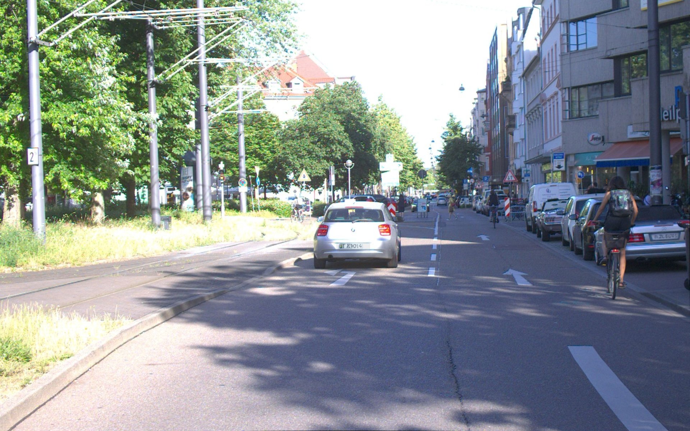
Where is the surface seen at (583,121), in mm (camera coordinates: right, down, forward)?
(14155, -5236, 72374)

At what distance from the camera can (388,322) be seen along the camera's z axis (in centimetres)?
1512

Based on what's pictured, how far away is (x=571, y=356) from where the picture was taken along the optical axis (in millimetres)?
11743

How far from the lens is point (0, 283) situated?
879 inches

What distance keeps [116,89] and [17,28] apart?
3180mm

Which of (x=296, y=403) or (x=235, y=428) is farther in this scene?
(x=296, y=403)

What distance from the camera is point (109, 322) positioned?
45.0 feet

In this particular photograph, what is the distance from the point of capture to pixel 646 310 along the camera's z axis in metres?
16.3

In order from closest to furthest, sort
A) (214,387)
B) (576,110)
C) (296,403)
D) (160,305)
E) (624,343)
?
(296,403)
(214,387)
(624,343)
(160,305)
(576,110)

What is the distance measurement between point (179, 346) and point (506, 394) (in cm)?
436

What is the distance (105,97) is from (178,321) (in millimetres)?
18219

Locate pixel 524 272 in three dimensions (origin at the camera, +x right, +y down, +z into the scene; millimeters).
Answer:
(3579, 1196, 24213)

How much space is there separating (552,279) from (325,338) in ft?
30.7

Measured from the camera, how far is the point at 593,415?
28.2ft

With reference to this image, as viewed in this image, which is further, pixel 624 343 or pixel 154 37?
pixel 154 37

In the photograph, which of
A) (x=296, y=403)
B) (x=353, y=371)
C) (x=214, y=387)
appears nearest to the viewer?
(x=296, y=403)

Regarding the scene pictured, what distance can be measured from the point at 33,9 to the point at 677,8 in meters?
24.0

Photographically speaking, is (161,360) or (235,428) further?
(161,360)

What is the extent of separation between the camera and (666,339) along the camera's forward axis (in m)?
13.0

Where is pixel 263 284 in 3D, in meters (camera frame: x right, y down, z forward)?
(-1.39, 1.28, 21.53)

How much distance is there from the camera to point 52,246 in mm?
28102

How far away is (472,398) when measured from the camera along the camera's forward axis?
368 inches

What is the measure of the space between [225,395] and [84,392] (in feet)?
3.63
